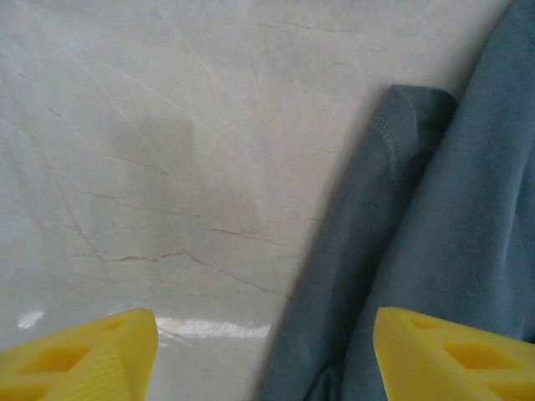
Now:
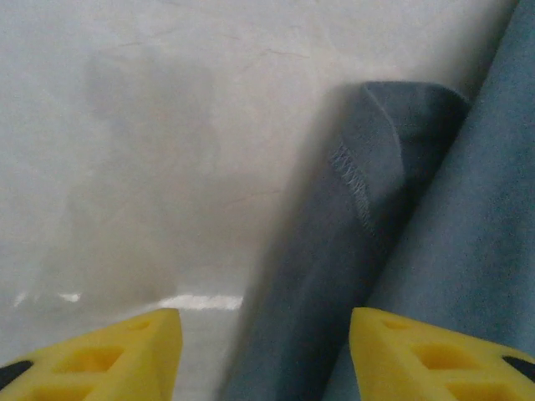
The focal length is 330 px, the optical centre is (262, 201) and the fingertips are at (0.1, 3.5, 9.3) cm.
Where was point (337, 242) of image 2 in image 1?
[375, 188]
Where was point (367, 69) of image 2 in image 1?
[394, 77]
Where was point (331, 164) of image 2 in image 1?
[375, 131]
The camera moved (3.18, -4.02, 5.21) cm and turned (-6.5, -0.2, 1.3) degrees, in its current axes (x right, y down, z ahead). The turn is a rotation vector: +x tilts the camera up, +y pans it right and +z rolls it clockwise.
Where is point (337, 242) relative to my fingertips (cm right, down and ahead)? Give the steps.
In image 1: (375, 188)
Lens distortion: small
Corrected for the turn = (375, 188) rotated by (6.5, 0.2, -1.3) degrees = (377, 148)
Disparity in y = 148 - 242 = -94 px
Pixels from centre = 148 - 201 = -53 px
Depth = (focal length · move down - pixels from centre · move ahead) / disparity = (330 · (-4.02) - (-53) · 5.21) / (-94) = (-1326.6 - (-276.13)) / (-94) = -1050.47 / (-94) = 11.2 cm
Right of the camera = (x - centre x) · depth / focal length = (337 - 262) · 11.2 / 330 = 2.5 cm
Down from the camera = (y - centre y) · depth / focal length = (242 - 201) · 11.2 / 330 = 1.4 cm
From the fingertips = (right, down, depth) - fingertips = (2.5, 1.4, 11.2) - (0.1, 3.5, 9.3) = (2.4, -2.1, 1.9) cm
Would closing now pinch that exact spot? no
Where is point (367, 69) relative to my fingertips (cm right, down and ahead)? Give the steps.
In image 1: (394, 77)
Lens distortion: small
Corrected for the turn = (394, 77) rotated by (6.5, 0.2, -1.3) degrees = (399, 29)
Disparity in y = 29 - 69 = -40 px
Pixels from centre = 29 - 201 = -172 px
Depth = (focal length · move down - pixels from centre · move ahead) / disparity = (330 · (-4.02) - (-172) · 5.21) / (-40) = (-1326.6 - (-896.12)) / (-40) = -430.48 / (-40) = 10.8 cm
Right of the camera = (x - centre x) · depth / focal length = (367 - 262) · 10.8 / 330 = 3.4 cm
Down from the camera = (y - centre y) · depth / focal length = (69 - 201) · 10.8 / 330 = -4.3 cm
From the fingertips = (right, down, depth) - fingertips = (3.4, -4.3, 10.8) - (0.1, 3.5, 9.3) = (3.3, -7.8, 1.5) cm
Would closing now pinch that exact spot? no
